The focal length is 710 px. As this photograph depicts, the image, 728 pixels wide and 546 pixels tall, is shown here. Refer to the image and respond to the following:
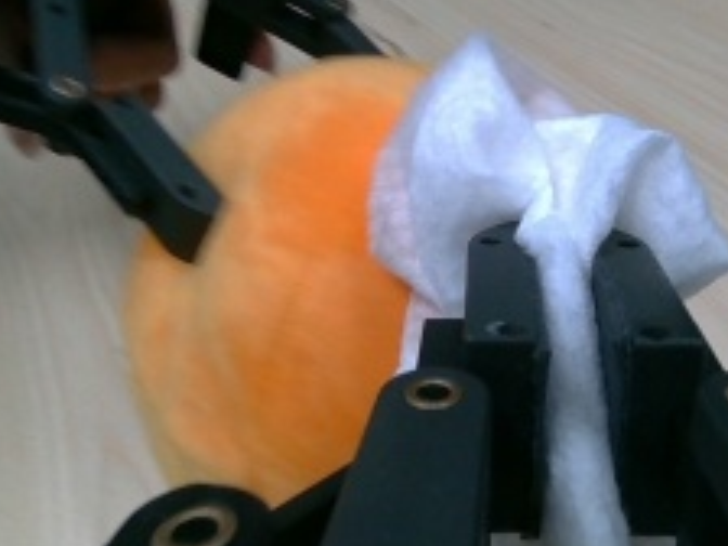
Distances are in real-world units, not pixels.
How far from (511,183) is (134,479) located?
0.562 ft

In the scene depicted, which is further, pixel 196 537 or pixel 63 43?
pixel 63 43

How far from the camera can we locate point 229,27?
0.233m

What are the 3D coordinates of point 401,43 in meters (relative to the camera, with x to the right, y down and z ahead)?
(0.022, -0.131, 0.399)

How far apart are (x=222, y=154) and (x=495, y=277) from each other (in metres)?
0.102

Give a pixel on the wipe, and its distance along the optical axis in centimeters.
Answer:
(524, 164), 10.1 centimeters

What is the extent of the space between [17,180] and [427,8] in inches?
9.52

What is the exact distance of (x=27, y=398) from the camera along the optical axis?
260 mm

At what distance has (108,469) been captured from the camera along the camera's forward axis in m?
0.232

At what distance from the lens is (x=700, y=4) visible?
375 mm

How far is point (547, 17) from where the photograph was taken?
1.286 feet

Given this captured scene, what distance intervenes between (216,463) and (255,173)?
59 millimetres

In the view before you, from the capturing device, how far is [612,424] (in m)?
0.079

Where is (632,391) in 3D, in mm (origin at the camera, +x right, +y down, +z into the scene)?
(29, 13, 73)

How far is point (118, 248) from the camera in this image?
310mm

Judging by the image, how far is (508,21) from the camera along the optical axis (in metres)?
0.397

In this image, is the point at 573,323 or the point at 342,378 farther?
the point at 342,378
